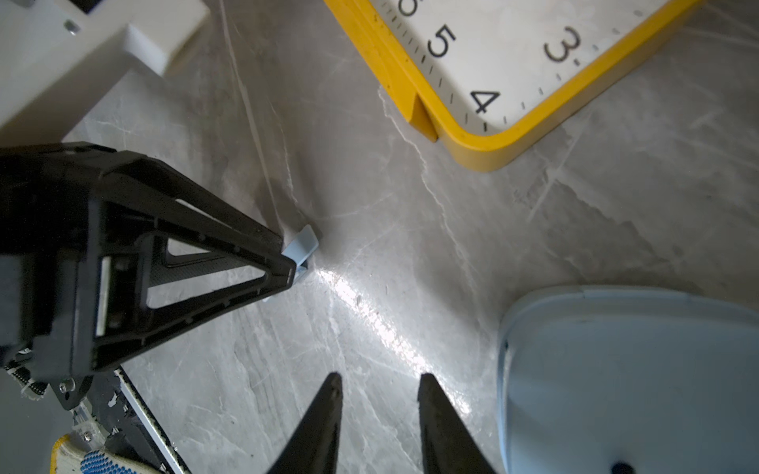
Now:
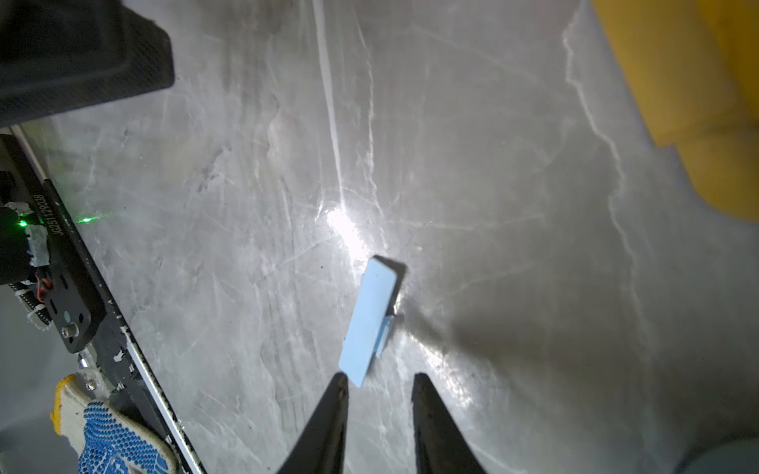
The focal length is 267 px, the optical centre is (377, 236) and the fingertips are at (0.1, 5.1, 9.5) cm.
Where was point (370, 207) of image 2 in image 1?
[295, 215]
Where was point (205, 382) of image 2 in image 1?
[192, 395]
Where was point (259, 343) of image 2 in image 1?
[232, 342]
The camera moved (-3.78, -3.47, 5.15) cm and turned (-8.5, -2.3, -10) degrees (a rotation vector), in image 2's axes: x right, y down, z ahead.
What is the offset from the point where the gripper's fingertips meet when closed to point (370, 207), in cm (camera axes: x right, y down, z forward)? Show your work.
Same point in image 1: (295, 215)
Lens distortion: small
Without the rotation = (295, 215) rotated by (8.5, 2.3, 10) degrees = (313, 162)
Disparity in x = 313 - 370 = -57 px
Pixels from centre = 313 - 377 = -64 px
Depth = (focal length × move right - pixels from centre × move ahead) / disparity = (267 × (-3.78) - (-64) × 5.15) / (-57) = (-1009.26 - (-329.6)) / (-57) = -679.66 / (-57) = 11.9 cm
Right of the camera = (x - centre x) × depth / focal length = (370 - 377) × 11.9 / 267 = -0.3 cm
Down from the camera = (y - centre y) × depth / focal length = (207 - 236) × 11.9 / 267 = -1.3 cm
Offset = (right, down, depth) - fingertips = (-0.3, -1.3, 11.9) - (0.1, 5.1, 9.5) = (-0.4, -6.4, 2.4) cm
Between the fingers? no
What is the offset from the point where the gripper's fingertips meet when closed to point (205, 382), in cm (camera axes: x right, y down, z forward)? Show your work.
Same point in image 1: (192, 395)
Lens distortion: small
Without the rotation = (192, 395) rotated by (8.5, 2.3, 10) degrees = (199, 313)
Disparity in y = 313 - 382 = -69 px
Pixels from centre = 313 - 236 = 77 px
Depth = (focal length × move down - pixels from centre × move ahead) / disparity = (267 × (-3.47) - 77 × 5.15) / (-69) = (-926.49 - 396.55) / (-69) = -1323.04 / (-69) = 19.2 cm
Right of the camera ≈ -12.5 cm
Down from the camera ≈ 9.9 cm
Offset = (right, down, depth) - fingertips = (-12.5, 9.9, 19.2) - (0.1, 5.1, 9.5) = (-12.6, 4.8, 9.7) cm
Between the fingers? no
